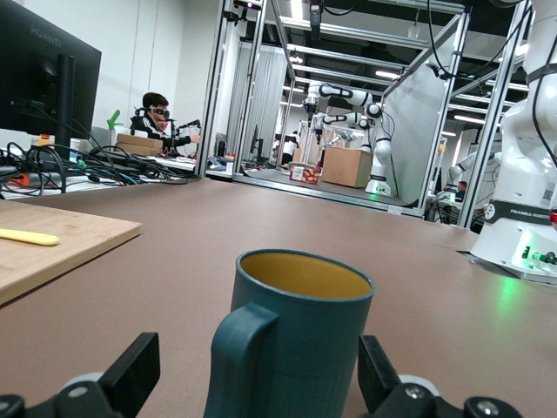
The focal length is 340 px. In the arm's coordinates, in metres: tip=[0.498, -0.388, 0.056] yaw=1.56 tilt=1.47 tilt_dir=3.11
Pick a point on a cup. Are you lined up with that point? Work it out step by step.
Cup: at (285, 344)
Where the gripper would land if lowered vertically: (260, 340)
Error right in the image ~ 0.011 m
Error up in the image ~ -0.008 m
Image right, in the arm's axes = (cos(yaw), sin(yaw)) = (cos(1.56), sin(1.56)) = (0.011, 1.000)
Image up, in the arm's axes = (-sin(yaw), cos(yaw)) = (-1.000, 0.011)
Move = error right * image right + error up * image up = 0.011 * (0.011, 1.000) + (-0.008) * (-1.000, 0.011) = (0.008, 0.011) m
New position = tip + move = (0.498, -0.388) + (0.008, 0.011) = (0.506, -0.377) m
Distance to move = sqrt(0.008**2 + 0.011**2) = 0.014 m
Lined up (within 0.02 m)? 0.014 < 0.02, so yes
